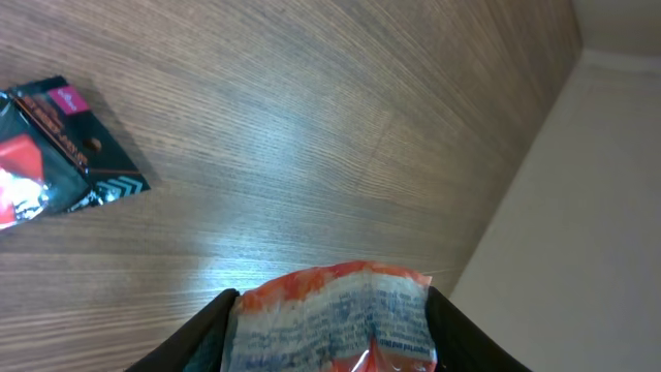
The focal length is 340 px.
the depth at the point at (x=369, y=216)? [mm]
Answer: Close to 419 mm.
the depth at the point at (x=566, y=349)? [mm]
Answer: Close to 593 mm.
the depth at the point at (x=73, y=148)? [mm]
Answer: Close to 186 mm.
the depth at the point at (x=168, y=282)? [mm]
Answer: Close to 274 mm.
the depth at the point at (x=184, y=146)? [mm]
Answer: Close to 236 mm.
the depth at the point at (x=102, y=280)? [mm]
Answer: Close to 238 mm.
